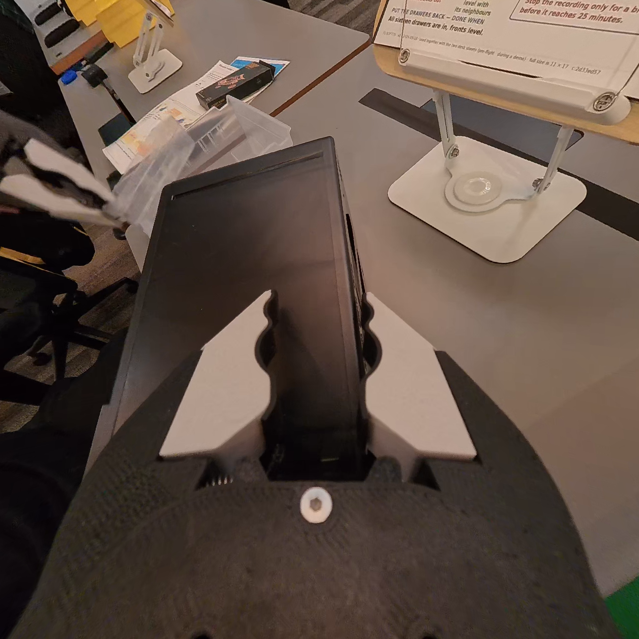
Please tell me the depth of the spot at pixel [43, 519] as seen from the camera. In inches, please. The camera is 11.0 in from the spot at pixel [43, 519].
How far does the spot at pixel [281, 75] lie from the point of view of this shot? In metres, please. 0.684 m from the camera.
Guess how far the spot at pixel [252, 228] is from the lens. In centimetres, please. It's roughly 19.5 cm from the lens.
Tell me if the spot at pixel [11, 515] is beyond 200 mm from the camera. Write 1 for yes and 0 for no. 1
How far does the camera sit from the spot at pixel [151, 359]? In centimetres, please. Somewhere near 16.8 cm.
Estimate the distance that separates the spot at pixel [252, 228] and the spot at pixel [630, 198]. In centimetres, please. They're about 47.3 cm apart.
